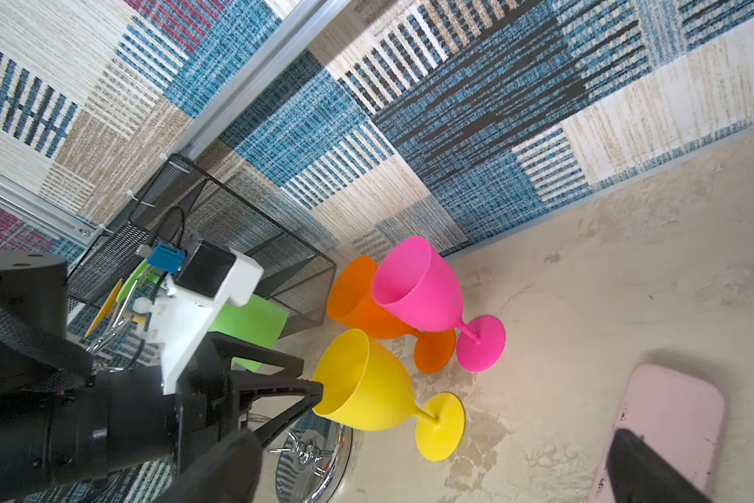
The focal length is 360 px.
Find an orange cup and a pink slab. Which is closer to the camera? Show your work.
Orange cup: pixel (356, 282), depth ≈ 47.8 cm
Pink slab: pixel (673, 407), depth ≈ 29.3 cm
Compare the depths: 29.3 < 47.8
Closer to the camera: pink slab
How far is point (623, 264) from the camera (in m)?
0.423
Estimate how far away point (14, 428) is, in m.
0.190
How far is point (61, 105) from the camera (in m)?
0.521
